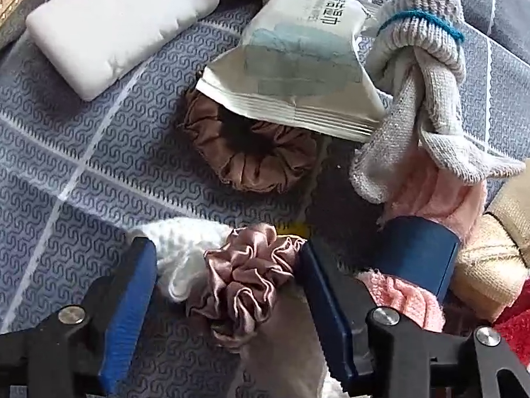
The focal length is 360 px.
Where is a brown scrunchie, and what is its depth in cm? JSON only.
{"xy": [252, 151], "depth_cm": 16.3}
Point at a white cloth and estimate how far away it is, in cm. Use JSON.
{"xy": [305, 380], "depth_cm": 9.4}
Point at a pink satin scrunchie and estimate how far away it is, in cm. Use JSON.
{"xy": [241, 286], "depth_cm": 10.4}
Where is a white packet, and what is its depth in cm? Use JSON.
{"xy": [288, 57], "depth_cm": 14.8}
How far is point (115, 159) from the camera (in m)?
0.164
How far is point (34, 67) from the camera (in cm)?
17.7
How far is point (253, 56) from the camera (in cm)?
15.2
